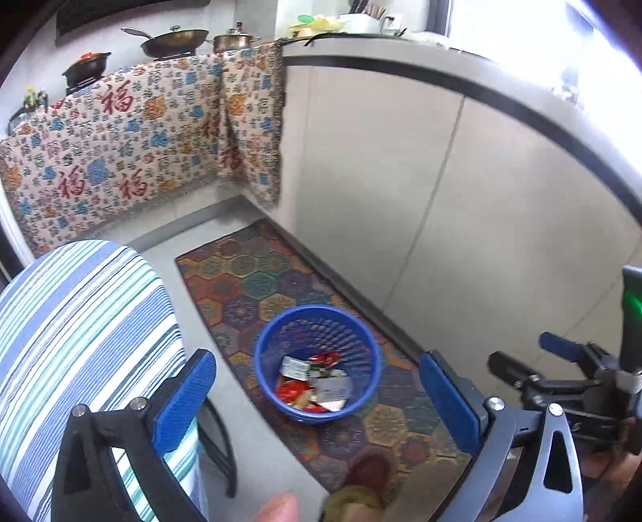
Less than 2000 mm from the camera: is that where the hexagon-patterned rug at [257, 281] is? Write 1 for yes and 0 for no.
1
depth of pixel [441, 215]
480 mm
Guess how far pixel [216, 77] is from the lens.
661 mm
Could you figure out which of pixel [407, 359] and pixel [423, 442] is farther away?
pixel [407, 359]
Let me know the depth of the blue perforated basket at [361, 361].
563 mm
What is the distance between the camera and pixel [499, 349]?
482 mm
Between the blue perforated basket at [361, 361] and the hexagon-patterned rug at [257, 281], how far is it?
534 mm
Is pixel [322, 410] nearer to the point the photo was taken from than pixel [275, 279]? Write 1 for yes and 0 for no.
1
